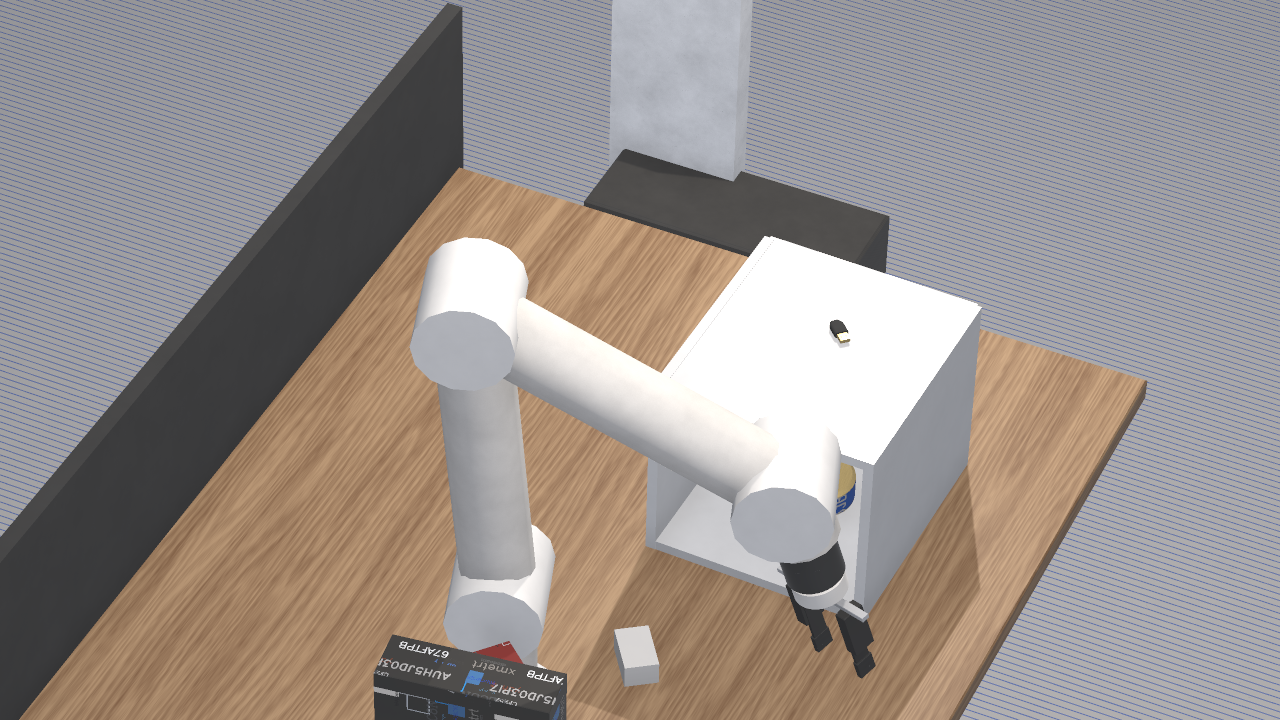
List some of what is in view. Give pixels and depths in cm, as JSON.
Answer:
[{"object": "plug", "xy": [839, 331], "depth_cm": 504.9}]

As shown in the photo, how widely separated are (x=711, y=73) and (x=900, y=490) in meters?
1.161

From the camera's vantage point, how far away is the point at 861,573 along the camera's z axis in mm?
5007

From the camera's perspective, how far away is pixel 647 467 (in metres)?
5.239

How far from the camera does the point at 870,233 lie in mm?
6069

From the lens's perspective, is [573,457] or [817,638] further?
[573,457]

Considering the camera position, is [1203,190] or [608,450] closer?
[608,450]

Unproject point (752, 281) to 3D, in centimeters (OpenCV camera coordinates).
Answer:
(12.6, -8.8, 512.4)

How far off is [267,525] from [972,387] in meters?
0.811

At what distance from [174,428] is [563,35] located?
242.9cm

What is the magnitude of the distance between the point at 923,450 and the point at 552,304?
1.955ft

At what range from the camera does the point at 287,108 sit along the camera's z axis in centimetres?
723.3

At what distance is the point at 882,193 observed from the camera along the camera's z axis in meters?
7.102

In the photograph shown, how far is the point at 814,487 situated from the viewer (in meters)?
4.586

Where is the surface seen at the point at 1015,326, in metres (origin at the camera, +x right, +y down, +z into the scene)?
(0.564, -0.050, 6.869)

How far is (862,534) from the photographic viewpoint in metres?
4.970

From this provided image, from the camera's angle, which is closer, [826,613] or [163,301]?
[826,613]

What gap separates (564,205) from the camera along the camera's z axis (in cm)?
559.3
